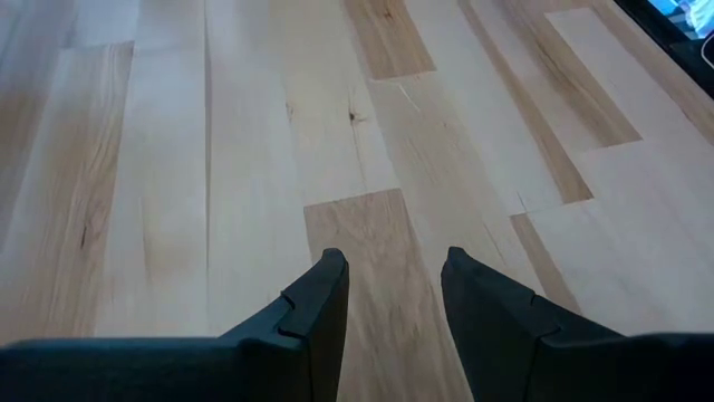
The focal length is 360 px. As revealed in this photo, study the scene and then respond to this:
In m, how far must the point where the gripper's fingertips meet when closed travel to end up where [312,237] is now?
0.059

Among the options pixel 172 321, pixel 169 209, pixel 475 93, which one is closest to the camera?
pixel 172 321

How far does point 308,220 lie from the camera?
0.164 meters

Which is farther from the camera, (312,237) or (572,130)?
(572,130)

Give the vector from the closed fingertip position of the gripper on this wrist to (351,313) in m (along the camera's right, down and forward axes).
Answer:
(-0.013, 0.024, 0.034)

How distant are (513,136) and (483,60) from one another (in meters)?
0.060

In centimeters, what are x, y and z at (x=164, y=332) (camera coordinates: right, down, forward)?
(-7.6, 5.0, 14.0)

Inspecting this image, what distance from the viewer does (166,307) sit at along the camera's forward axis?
14.5cm

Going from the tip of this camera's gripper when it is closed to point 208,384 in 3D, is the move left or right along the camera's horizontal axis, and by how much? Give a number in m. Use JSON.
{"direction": "left", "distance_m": 0.026}

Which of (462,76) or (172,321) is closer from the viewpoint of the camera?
(172,321)

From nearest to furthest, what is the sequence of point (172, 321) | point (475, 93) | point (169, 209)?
1. point (172, 321)
2. point (169, 209)
3. point (475, 93)

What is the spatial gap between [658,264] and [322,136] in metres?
0.162

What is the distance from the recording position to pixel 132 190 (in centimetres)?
17.3

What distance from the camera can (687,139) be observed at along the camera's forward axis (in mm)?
185

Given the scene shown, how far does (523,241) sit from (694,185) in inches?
3.65

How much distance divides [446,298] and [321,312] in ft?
0.149

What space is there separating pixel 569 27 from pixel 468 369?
0.240 m

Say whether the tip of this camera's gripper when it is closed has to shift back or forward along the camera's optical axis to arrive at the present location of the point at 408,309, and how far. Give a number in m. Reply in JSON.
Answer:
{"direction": "forward", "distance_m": 0.034}

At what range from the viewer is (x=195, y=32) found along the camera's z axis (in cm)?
23.2

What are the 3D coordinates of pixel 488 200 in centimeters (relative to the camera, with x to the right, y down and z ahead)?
(6.0, -0.2, 16.8)

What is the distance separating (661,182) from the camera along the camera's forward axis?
0.565 feet

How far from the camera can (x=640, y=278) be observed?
14.9cm

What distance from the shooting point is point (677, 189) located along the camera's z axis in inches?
6.71

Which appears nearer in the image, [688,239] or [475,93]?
[688,239]

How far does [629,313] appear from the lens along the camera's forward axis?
0.465 ft

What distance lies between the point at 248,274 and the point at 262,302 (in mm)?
14

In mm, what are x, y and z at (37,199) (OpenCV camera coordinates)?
(-154, -3, 170)
